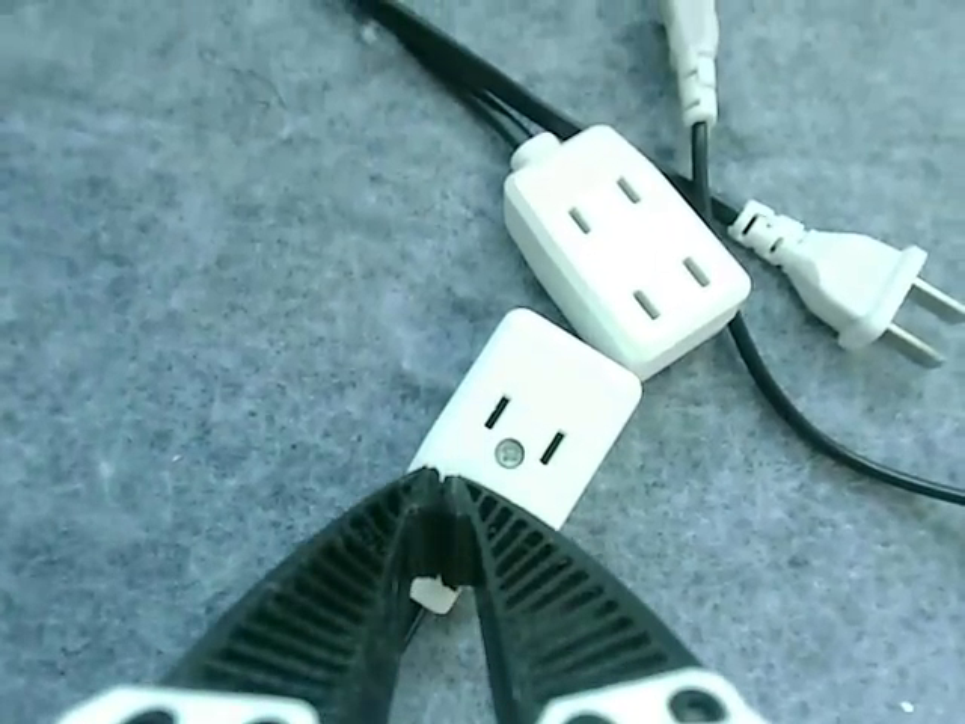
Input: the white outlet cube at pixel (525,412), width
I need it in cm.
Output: I'd estimate 2.7cm.
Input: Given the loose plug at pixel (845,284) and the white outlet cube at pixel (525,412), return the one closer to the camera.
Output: the white outlet cube
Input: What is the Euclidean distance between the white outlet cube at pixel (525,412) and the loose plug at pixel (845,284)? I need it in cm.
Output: That's roughly 7.6cm.
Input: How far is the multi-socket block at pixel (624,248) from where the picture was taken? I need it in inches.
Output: Somewhere near 5.0in.
